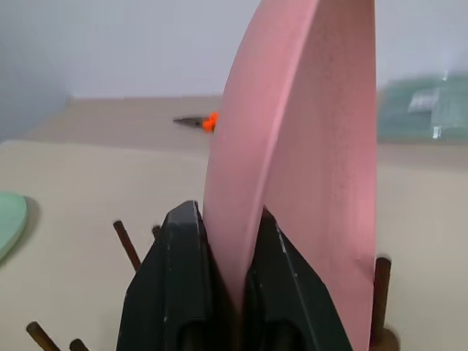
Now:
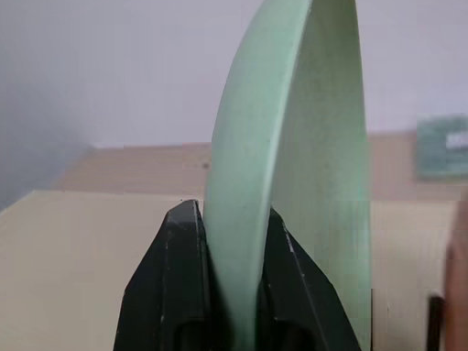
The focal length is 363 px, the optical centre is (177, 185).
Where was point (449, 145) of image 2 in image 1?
[411, 108]
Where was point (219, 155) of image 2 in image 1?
moved
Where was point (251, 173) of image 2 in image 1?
moved
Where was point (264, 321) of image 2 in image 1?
on the gripper
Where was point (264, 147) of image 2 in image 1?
moved
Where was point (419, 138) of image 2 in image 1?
[386, 99]
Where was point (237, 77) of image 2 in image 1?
moved
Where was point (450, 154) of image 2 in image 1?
[410, 117]
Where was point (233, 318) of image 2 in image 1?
on the gripper
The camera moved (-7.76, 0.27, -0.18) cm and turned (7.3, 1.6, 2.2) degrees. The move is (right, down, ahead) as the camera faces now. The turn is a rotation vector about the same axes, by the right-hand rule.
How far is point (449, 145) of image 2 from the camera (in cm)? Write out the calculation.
Same point in image 1: (411, 108)
Lens distortion: small
With the camera's turn undone = (411, 108) rotated by (-7.3, -1.6, -2.2) degrees = (390, 148)
Shift in x = 390 − 449 = -59 px
Pixels from centre = 390 − 177 = 213 px
Depth = (focal length × move right − pixels from centre × move ahead) / shift = (363 × (-7.76) − 213 × (-0.18)) / (-59) = (-2816.88 − (-38.34)) / (-59) = -2778.54 / (-59) = 47.1 cm
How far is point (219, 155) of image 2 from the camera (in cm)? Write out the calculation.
Same point in image 1: it moved, so can't triangulate
Depth by eye ≈ 7.0 cm
